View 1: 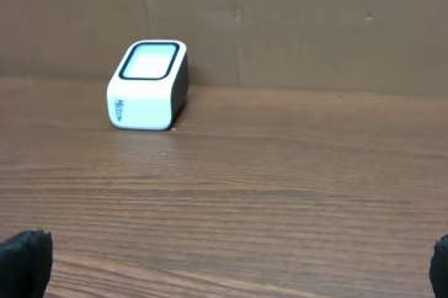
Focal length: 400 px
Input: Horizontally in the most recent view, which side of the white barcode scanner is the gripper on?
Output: Right.
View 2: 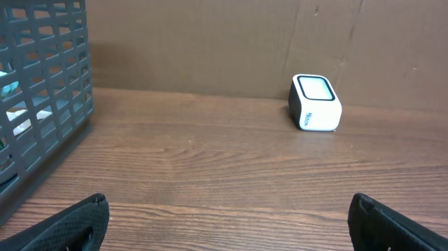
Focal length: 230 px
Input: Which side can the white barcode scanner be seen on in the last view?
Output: Right.
